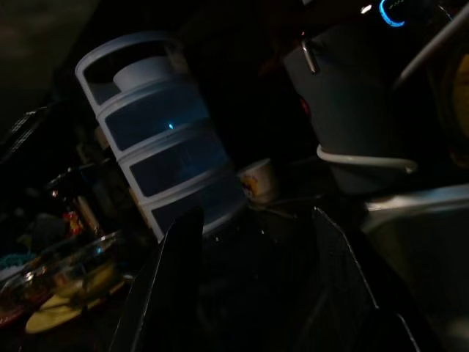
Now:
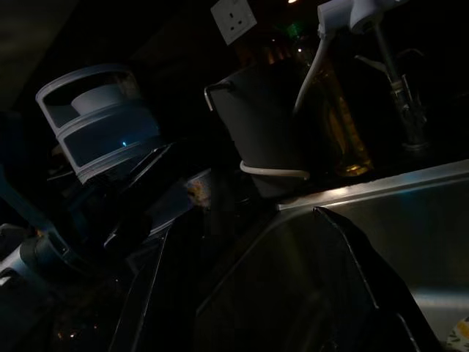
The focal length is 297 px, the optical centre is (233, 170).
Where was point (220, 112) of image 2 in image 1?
[297, 85]
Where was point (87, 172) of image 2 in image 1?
[129, 158]
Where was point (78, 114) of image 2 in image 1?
[120, 90]
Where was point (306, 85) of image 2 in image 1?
[439, 40]
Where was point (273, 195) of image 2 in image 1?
[361, 191]
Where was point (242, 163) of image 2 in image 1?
[320, 149]
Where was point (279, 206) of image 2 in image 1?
[369, 206]
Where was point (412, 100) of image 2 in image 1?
out of view
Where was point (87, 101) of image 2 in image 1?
[131, 75]
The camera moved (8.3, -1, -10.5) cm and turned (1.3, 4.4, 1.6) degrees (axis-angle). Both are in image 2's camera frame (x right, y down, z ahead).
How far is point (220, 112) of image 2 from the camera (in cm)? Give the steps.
Match in image 1: (297, 85)
Lens distortion: small
With the camera's turn undone = (297, 85) rotated by (-1.3, -4.4, -1.6) degrees = (271, 92)
Disparity in x = 271 - 220 = 51 px
Pixels from centre = 271 - 233 = 38 px
Depth = (focal length * move right - pixels from centre * move ahead) / disparity = (297 * 8.3 - 38 * (-10.5)) / 51 = (2465.1 - (-399)) / 51 = 2864.1 / 51 = 56.2 cm
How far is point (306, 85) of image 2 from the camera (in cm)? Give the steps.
Match in image 1: (439, 40)
Lens distortion: small
With the camera's turn undone = (439, 40) rotated by (-1.3, -4.4, -1.6) degrees = (402, 49)
Disparity in x = 402 - 306 = 96 px
Pixels from centre = 402 - 233 = 169 px
Depth = (focal length * move right - pixels from centre * move ahead) / disparity = (297 * 8.3 - 169 * (-10.5)) / 96 = (2465.1 - (-1774.5)) / 96 = 4239.6 / 96 = 44.2 cm
